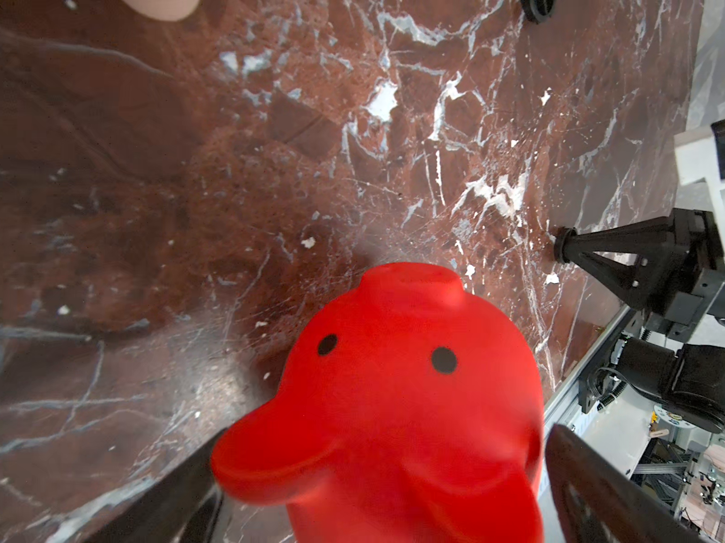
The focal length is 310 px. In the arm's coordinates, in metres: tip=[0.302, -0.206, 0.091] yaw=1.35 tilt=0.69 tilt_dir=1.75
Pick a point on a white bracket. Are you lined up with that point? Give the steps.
White bracket: pixel (698, 159)
Spot straight below the gripper: (299, 347)
Gap right in the image: about 0.247 m
Gap up in the image: about 0.092 m
Image right, in the arm's axes = (cos(yaw), sin(yaw)) = (cos(1.35), sin(1.35)) = (0.219, 0.976)
Image up, in the arm's axes = (-sin(yaw), cos(yaw)) = (-0.976, 0.219)
Move = gap right * image right + gap up * image up = 0.247 * (0.219, 0.976) + 0.092 * (-0.976, 0.219) = (-0.036, 0.261) m
Goal = tip + move = (0.302, -0.206) + (-0.036, 0.261) = (0.266, 0.055) m
Length of the move = sqrt((-0.036)^2 + 0.261^2) = 0.263 m
Lined up (within 0.02 m)? 0.263 >= 0.02, so no
